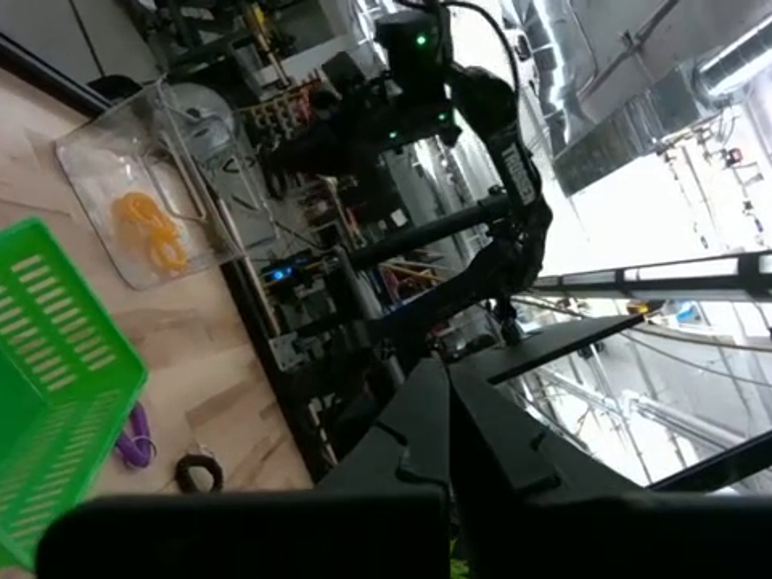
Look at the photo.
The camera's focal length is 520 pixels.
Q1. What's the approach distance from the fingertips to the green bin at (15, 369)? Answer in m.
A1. around 0.181m

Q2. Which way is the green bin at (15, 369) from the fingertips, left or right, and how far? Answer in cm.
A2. left by 24.6cm

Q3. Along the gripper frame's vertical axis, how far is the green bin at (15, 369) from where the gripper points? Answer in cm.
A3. down by 9.4cm

